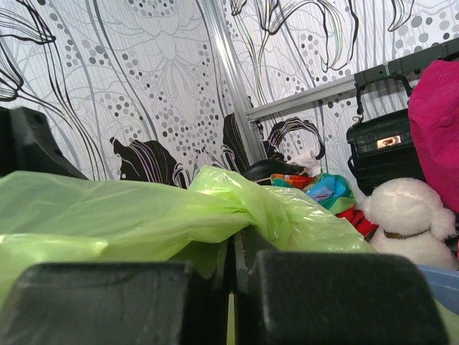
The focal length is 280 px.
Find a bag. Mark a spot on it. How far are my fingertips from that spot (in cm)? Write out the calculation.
Where the fingertips would meet: at (230, 210), depth ~ 14.9 cm
Bag: at (434, 103), depth ~ 38.7 cm
Ahead = object depth - fingertip depth = 38.7 - 14.9 = 23.8 cm
Right of the fingertips ~ 28.7 cm
Down from the fingertips ~ -12.0 cm
Straight-line distance = sqrt(ahead**2 + right**2 + down**2) = sqrt(23.8**2 + 28.7**2 + (-12.0)**2) = 39.2 cm
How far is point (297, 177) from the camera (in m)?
0.727
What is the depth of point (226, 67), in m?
0.847
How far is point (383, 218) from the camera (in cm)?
52.0
